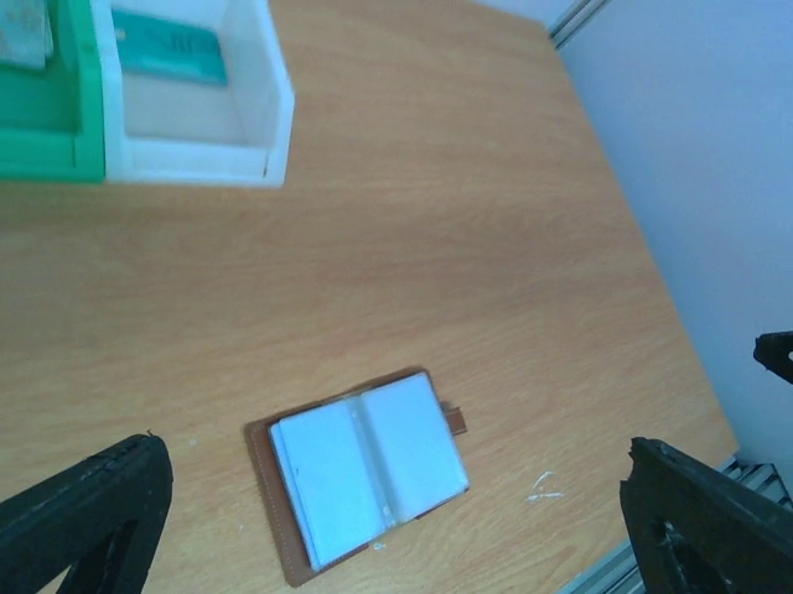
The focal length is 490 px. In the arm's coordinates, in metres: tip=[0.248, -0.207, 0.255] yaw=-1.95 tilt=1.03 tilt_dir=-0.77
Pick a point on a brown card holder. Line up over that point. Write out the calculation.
Brown card holder: at (299, 572)
Going straight down, the gripper lands at: (174, 509)
Error right in the picture ≈ 0.079 m
Error up in the picture ≈ -0.034 m
Picture right, in the arm's axes = (cos(yaw), sin(yaw)) = (cos(-1.95), sin(-1.95)) = (-0.370, -0.929)
Picture up, in the arm's axes = (-sin(yaw), cos(yaw)) = (0.929, -0.370)
Move = error right × picture right + error up × picture up = 0.079 × (-0.370, -0.929) + (-0.034) × (0.929, -0.370) = (-0.061, -0.061) m
Target = tip + move = (0.248, -0.207) + (-0.061, -0.061) = (0.187, -0.268) m
Distance to move = √((-0.061)² + (-0.061)²) = 0.086 m
Lined up already (within 0.02 m)? 0.086 ≥ 0.02, so no
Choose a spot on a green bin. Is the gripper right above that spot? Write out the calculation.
Green bin: at (51, 108)
Going straight down, the gripper lands at: (174, 509)
Error right in the picture ≈ -0.131 m
Error up in the picture ≈ 0.246 m
Picture right, in the arm's axes = (cos(yaw), sin(yaw)) = (cos(-1.95), sin(-1.95)) = (-0.370, -0.929)
Picture up, in the arm's axes = (-sin(yaw), cos(yaw)) = (0.929, -0.370)
Move = error right × picture right + error up × picture up = -0.131 × (-0.370, -0.929) + 0.246 × (0.929, -0.370) = (0.277, 0.031) m
Target = tip + move = (0.248, -0.207) + (0.277, 0.031) = (0.525, -0.176) m
Distance to move = √(0.277² + 0.031²) = 0.279 m
Lined up (within 0.02 m)? 0.279 ≥ 0.02, so no
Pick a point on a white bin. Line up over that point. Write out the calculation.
White bin: at (171, 130)
Going straight down, the gripper lands at: (174, 509)
Error right in the picture ≈ -0.057 m
Error up in the picture ≈ 0.265 m
Picture right, in the arm's axes = (cos(yaw), sin(yaw)) = (cos(-1.95), sin(-1.95)) = (-0.370, -0.929)
Picture up, in the arm's axes = (-sin(yaw), cos(yaw)) = (0.929, -0.370)
Move = error right × picture right + error up × picture up = -0.057 × (-0.370, -0.929) + 0.265 × (0.929, -0.370) = (0.267, -0.045) m
Target = tip + move = (0.248, -0.207) + (0.267, -0.045) = (0.515, -0.252) m
Distance to move = √(0.267² + (-0.045)²) = 0.271 m
Lined up already (within 0.02 m)? 0.271 ≥ 0.02, so no
